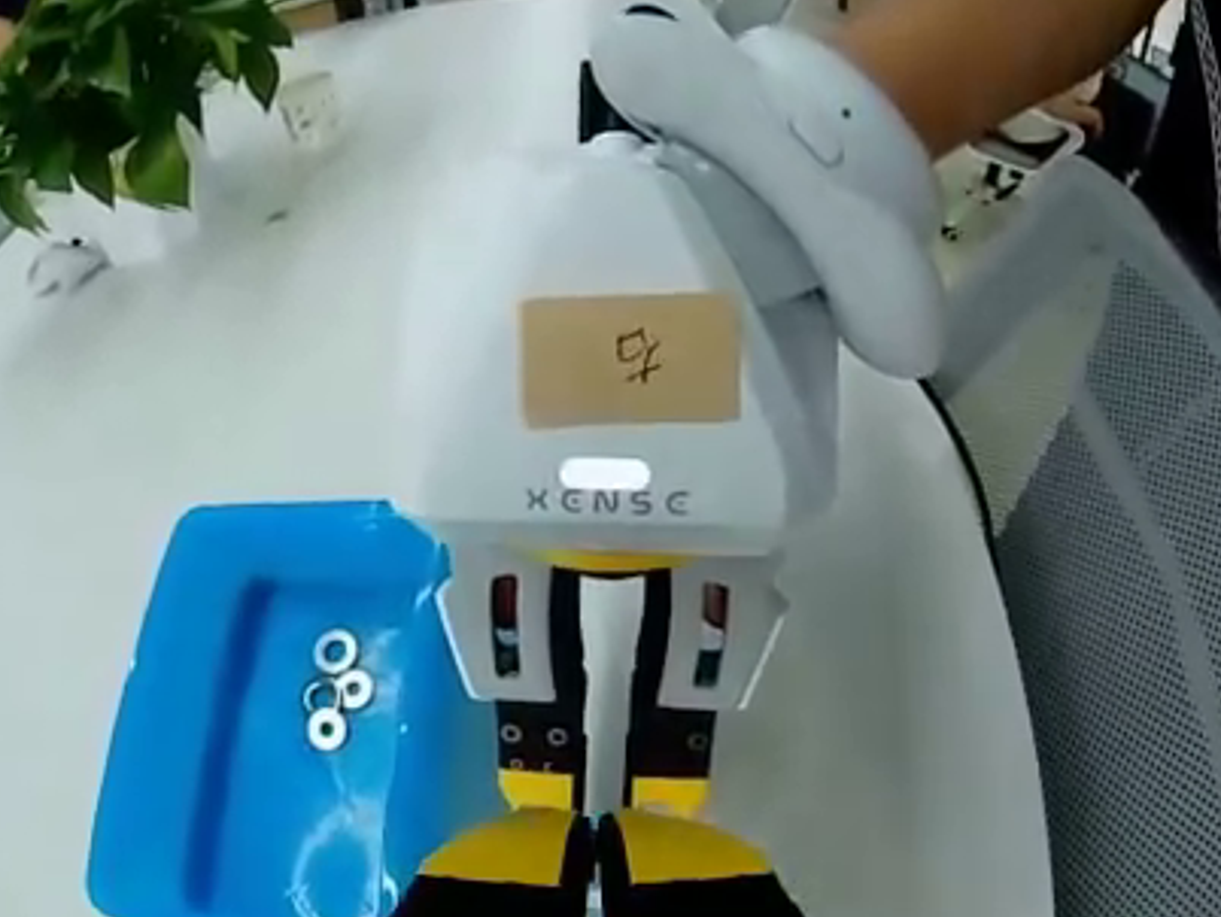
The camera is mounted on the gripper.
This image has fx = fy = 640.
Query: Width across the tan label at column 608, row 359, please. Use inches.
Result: 0.6
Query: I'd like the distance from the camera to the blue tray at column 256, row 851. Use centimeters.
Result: 19.9
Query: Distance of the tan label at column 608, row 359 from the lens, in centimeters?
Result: 7.4
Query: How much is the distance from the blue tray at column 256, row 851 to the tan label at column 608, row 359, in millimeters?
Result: 232
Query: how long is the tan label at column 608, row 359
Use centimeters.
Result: 2.6
